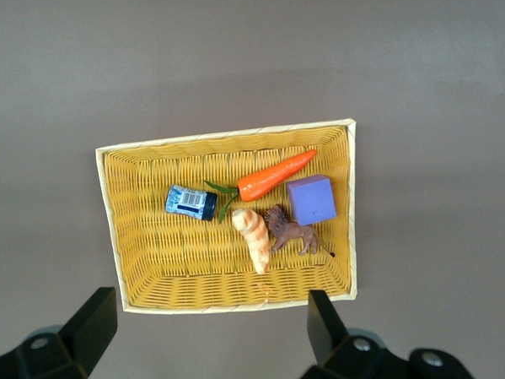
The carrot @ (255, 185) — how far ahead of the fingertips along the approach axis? 358 mm along the approach axis.
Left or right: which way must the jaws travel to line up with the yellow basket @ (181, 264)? The yellow basket @ (181, 264)? left.
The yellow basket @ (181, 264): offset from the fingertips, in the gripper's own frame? It's 84 mm left, 142 mm down and 403 mm forward in the gripper's frame.
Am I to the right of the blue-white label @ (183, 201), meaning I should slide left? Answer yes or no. Yes.
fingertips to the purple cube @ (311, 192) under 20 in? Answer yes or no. Yes.
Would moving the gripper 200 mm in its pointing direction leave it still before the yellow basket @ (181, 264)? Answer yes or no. Yes.
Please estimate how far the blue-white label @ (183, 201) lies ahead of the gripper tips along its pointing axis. 353 mm from the fingertips.
